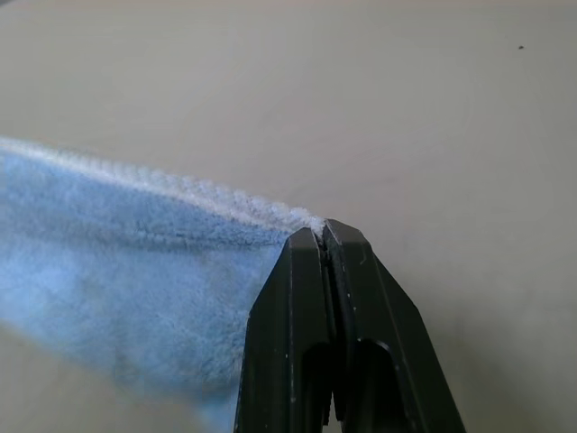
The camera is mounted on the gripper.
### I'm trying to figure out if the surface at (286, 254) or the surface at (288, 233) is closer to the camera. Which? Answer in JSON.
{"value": "surface at (286, 254)"}

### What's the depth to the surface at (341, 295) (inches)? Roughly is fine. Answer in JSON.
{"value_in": 3}

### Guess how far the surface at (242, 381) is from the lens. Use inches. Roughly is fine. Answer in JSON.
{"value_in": 2}

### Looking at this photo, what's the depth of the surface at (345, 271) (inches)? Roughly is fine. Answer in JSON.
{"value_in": 3}

